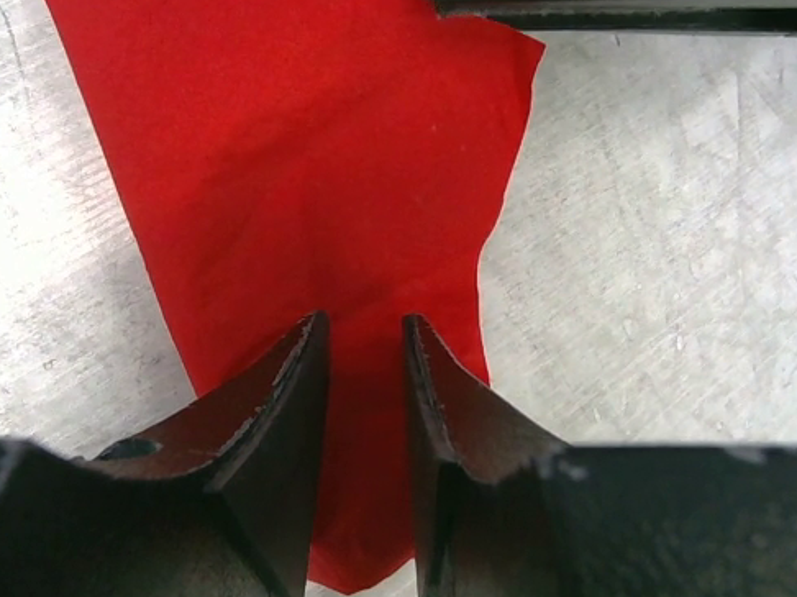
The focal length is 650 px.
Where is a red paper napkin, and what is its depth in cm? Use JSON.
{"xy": [310, 136], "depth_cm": 15.3}
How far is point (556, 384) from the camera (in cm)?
19.7
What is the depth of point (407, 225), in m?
0.167
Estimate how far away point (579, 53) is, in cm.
20.0
